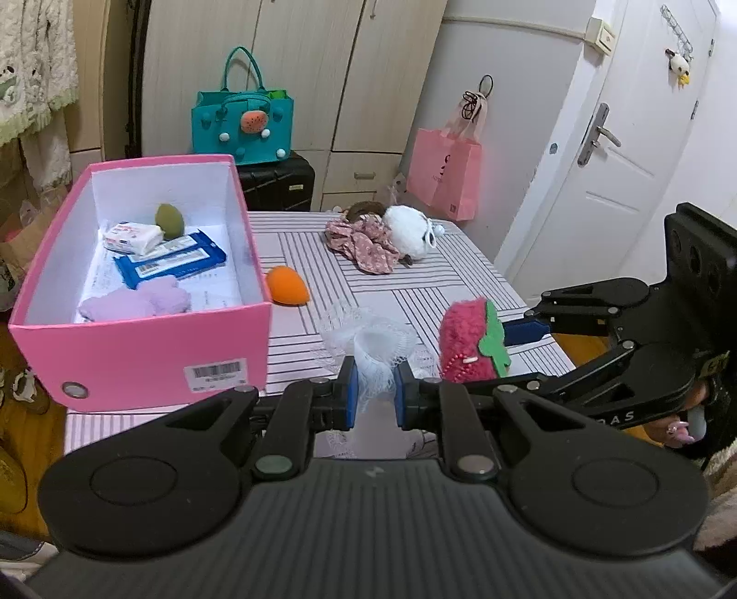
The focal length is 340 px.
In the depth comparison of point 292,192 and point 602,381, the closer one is point 602,381.
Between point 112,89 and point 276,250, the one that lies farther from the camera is point 112,89.
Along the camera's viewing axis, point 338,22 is 90.2 cm out.
